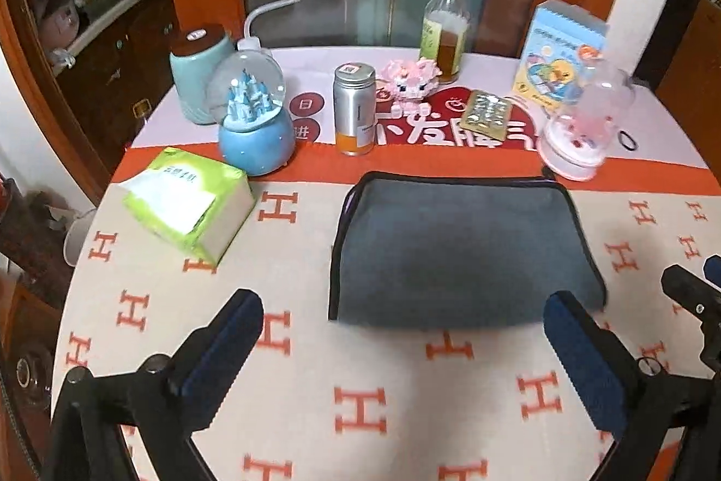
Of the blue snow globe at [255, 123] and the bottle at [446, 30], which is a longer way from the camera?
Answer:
bottle
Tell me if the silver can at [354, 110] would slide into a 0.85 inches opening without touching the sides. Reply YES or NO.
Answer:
NO.
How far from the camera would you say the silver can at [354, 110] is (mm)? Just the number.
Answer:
386
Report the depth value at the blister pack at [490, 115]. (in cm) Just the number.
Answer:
51.4
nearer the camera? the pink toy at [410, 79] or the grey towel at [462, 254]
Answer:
grey towel
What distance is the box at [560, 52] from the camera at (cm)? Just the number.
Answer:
47.0
